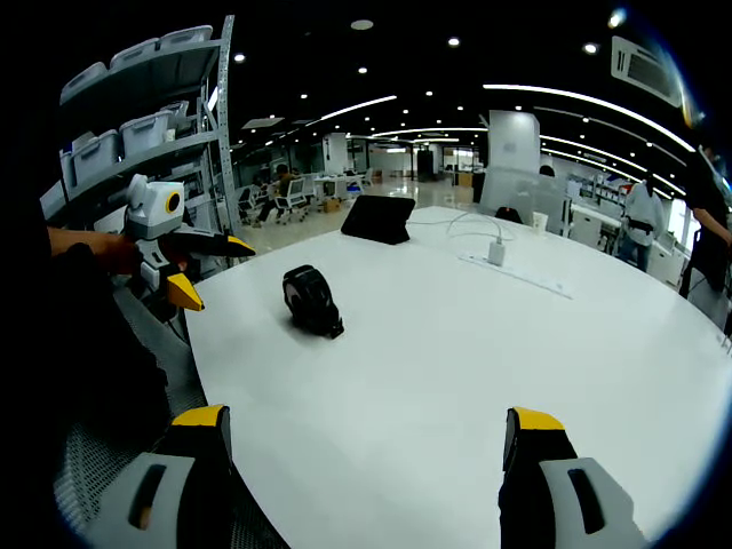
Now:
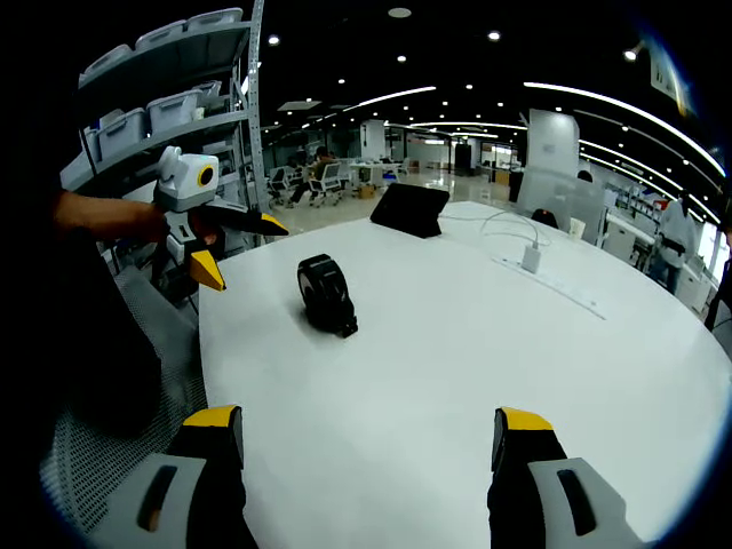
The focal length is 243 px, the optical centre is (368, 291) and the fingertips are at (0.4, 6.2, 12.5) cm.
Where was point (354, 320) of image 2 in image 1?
[340, 322]
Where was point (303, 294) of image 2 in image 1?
[289, 303]
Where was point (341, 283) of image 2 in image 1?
[326, 288]
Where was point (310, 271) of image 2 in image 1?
[296, 281]
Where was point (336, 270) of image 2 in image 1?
[320, 278]
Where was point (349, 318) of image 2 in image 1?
[335, 321]
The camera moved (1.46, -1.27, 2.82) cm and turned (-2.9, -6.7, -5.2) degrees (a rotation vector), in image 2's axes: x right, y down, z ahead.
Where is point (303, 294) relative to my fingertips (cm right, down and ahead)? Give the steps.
In image 1: (289, 303)
Lens distortion: too large to triangulate
Depth by eye ≈ 33.6 cm
Right of the camera ≈ -9.3 cm
Down from the camera ≈ 0.4 cm
From the fingertips = (right, down, depth) - fingertips = (-9.3, 0.4, 33.6) - (0.4, 6.2, 12.5) = (-9.7, -5.8, 21.1) cm
Would closing now pinch that exact spot? no
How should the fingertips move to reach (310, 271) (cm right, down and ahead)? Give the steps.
In image 1: (296, 281)
Lens distortion: too large to triangulate
Depth by eye ≈ 29.3 cm
Right of the camera ≈ -7.2 cm
Down from the camera ≈ -2.4 cm
From the fingertips = (right, down, depth) - fingertips = (-7.2, -2.4, 29.3) - (0.4, 6.2, 12.5) = (-7.6, -8.6, 16.8) cm
Would closing now pinch that exact spot? no
